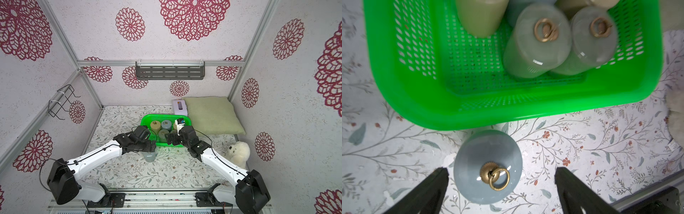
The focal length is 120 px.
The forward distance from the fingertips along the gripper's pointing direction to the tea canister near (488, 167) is 0.022 metres.
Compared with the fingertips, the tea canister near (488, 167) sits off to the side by 0.017 metres to the left.
